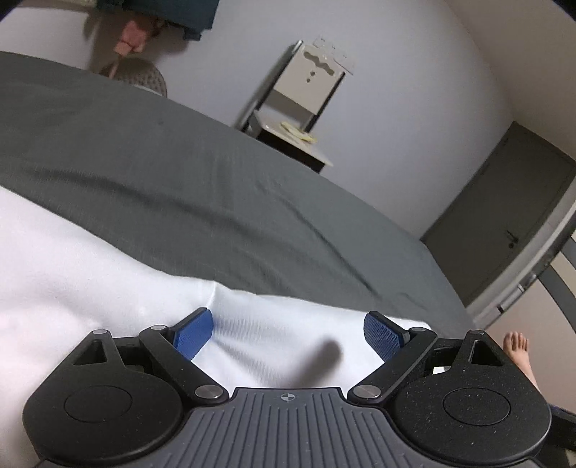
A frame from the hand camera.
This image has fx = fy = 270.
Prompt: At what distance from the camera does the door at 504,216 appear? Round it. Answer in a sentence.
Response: Its depth is about 70 inches.

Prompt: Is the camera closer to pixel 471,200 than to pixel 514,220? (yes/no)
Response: no

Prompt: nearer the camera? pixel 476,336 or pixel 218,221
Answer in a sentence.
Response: Pixel 476,336 is closest.

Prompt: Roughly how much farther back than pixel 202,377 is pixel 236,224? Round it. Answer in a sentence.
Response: I'd say 5 inches.

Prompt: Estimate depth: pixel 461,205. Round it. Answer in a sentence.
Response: I'd say 85 inches.

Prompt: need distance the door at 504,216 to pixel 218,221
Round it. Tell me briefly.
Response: Around 99 inches, point to point.

